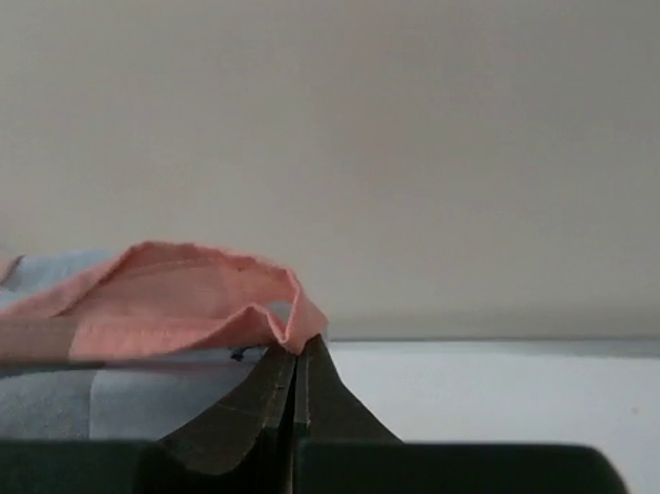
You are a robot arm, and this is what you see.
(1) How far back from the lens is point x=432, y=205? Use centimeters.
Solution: 53.8 centimeters
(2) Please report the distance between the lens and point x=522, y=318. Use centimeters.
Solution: 63.0 centimeters
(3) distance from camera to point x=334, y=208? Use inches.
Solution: 22.5 inches
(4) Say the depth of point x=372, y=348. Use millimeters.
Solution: 727 millimeters
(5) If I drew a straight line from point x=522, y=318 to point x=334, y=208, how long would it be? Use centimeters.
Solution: 25.1 centimeters
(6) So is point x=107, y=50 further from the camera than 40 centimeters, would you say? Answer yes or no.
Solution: Yes
